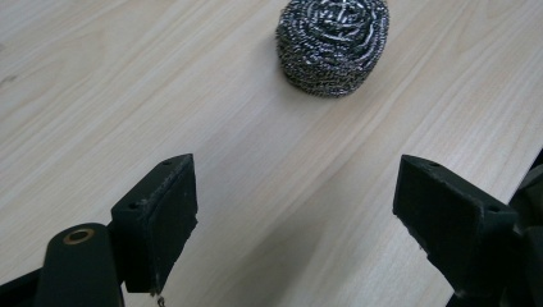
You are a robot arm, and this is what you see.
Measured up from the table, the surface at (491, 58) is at 0.0 cm.
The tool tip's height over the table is 3.8 cm.
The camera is 14.8 cm above the table.
